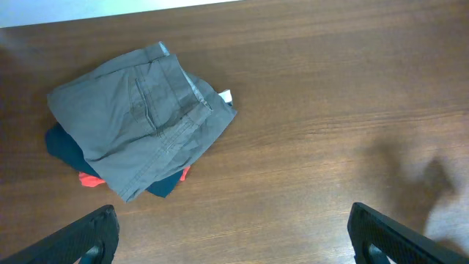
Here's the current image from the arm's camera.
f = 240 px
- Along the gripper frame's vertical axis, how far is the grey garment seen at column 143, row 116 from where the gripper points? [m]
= 0.094 down
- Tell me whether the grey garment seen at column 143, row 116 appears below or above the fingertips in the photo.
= above
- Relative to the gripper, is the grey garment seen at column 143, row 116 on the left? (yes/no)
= yes
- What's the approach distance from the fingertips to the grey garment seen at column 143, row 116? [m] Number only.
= 0.337
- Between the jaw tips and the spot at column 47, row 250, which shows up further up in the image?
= the jaw tips
